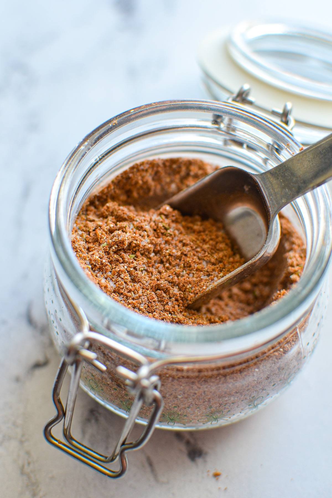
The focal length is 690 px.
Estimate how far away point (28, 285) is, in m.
0.287
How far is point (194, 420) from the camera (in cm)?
23.2
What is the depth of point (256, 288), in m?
0.263
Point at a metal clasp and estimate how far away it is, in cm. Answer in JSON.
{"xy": [133, 383], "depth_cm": 19.3}
